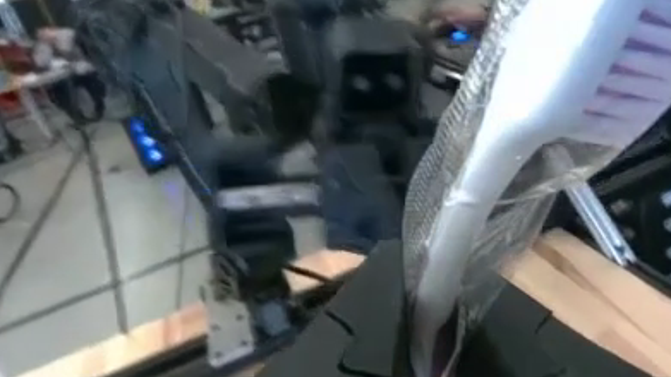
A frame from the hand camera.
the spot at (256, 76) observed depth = 37.4 cm
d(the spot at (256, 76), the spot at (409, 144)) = 13.5 cm
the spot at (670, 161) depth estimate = 69.0 cm
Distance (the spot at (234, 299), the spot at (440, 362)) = 54.3 cm
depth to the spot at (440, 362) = 8.5 cm
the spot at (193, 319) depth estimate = 74.1 cm
